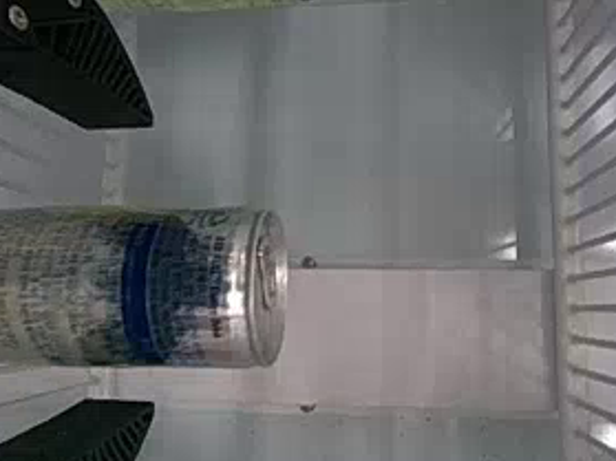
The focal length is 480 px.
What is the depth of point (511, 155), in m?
0.299
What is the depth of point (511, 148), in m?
0.300
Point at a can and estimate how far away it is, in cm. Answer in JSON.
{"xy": [73, 285], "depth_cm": 13.8}
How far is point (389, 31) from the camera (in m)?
0.313
